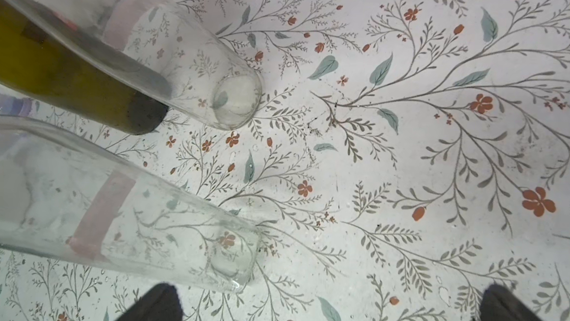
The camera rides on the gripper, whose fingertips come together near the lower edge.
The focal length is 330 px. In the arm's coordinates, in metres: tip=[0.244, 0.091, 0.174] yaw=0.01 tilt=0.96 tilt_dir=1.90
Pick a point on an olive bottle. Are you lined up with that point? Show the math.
Olive bottle: pixel (15, 53)
Where the gripper would land, going straight down: (428, 291)
Gap right in the picture ≈ -0.312 m
Gap up in the picture ≈ 0.173 m
Picture right, in the arm's axes = (cos(yaw), sin(yaw)) = (cos(0.01), sin(0.01)) = (1.000, 0.010)
Picture up, in the arm's axes = (-sin(yaw), cos(yaw)) = (-0.010, 1.000)
Move = gap right * picture right + gap up * picture up = -0.312 * (1.000, 0.010) + 0.173 * (-0.010, 1.000) = (-0.314, 0.170) m
Target = tip + move = (0.244, 0.091) + (-0.314, 0.170) = (-0.070, 0.261) m
Length of the move = sqrt((-0.314)^2 + 0.170^2) = 0.357 m
Lined up (within 0.02 m)? 0.357 >= 0.02, so no
